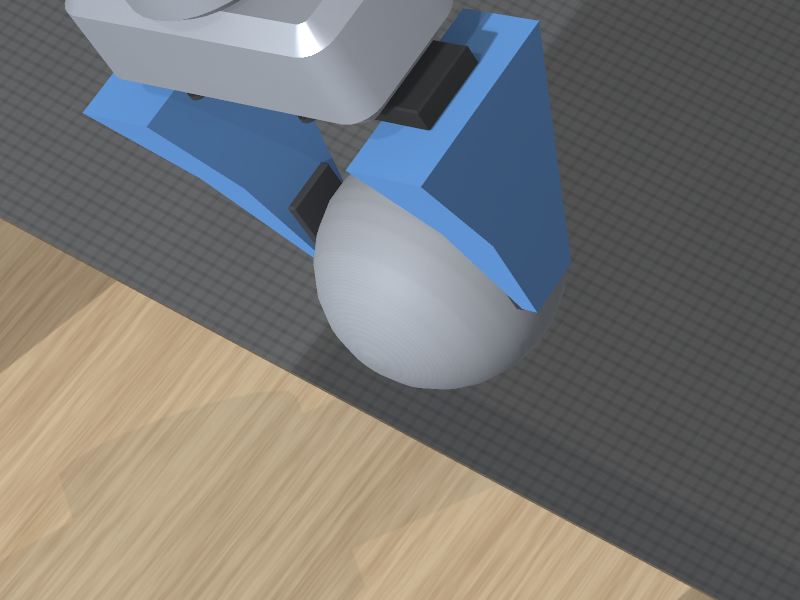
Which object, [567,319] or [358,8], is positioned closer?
[358,8]

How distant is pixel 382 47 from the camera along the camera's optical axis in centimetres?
65.9

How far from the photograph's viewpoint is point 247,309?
6.810 feet

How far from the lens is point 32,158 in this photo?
2.139m

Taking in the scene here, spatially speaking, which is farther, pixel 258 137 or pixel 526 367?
pixel 526 367

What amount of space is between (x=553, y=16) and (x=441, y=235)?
1.536m

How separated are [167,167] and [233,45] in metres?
1.482

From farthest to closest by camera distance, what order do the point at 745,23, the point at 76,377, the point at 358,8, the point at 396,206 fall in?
1. the point at 745,23
2. the point at 76,377
3. the point at 396,206
4. the point at 358,8

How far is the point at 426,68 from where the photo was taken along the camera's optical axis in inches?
26.42

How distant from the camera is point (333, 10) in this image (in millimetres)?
651

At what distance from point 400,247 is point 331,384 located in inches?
52.37

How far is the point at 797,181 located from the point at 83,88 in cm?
47.2

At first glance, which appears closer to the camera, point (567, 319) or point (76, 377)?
point (76, 377)

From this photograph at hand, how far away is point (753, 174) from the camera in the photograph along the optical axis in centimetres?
216.4

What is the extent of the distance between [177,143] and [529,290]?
8.4 cm

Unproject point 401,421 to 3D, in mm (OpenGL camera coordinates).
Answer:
(1, -74, -2031)

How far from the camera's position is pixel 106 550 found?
43.01 inches

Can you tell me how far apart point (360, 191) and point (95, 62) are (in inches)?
58.37

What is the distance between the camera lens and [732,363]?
2.071 m

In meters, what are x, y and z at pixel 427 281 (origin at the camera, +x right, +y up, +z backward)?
(0.006, 0.004, -0.715)

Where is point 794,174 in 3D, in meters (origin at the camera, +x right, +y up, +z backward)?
(0.258, 0.082, -2.166)

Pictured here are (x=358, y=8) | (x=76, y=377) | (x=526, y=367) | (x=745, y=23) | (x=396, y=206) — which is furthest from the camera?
(x=745, y=23)

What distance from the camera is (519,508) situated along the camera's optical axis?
1.112 meters
